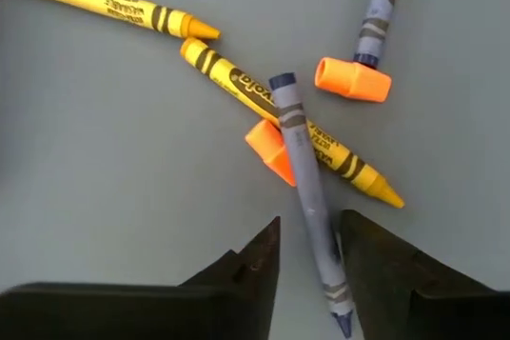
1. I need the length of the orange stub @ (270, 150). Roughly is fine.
2 centimeters
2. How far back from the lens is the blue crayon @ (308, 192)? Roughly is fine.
10 centimeters
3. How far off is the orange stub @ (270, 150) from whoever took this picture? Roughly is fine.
10 centimeters
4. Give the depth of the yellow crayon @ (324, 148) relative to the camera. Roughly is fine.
10 centimeters
